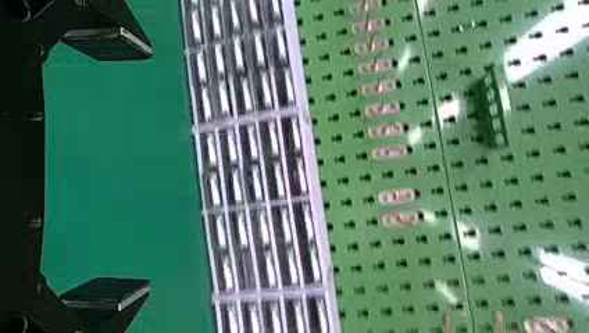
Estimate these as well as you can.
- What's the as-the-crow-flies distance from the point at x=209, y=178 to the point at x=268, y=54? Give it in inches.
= 10.3
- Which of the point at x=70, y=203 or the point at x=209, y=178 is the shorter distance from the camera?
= point at x=70, y=203
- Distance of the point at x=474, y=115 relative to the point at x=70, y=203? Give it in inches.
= 28.8
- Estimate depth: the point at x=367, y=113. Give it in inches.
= 27.1
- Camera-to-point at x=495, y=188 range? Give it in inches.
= 24.8
